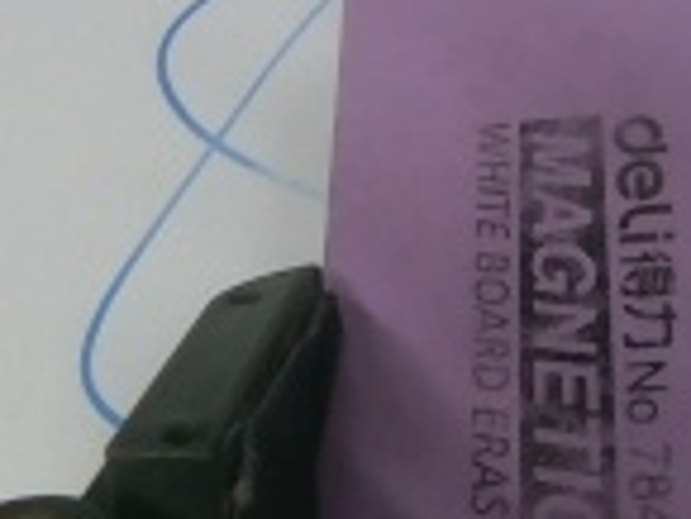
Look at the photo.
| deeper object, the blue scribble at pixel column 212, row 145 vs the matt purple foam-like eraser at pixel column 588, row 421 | blue scribble |
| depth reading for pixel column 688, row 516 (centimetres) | 7.6 |
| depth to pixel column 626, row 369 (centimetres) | 8.2 |
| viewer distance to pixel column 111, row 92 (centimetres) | 16.6 |
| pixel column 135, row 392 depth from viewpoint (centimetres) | 14.1 |
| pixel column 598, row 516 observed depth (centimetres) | 7.8 |
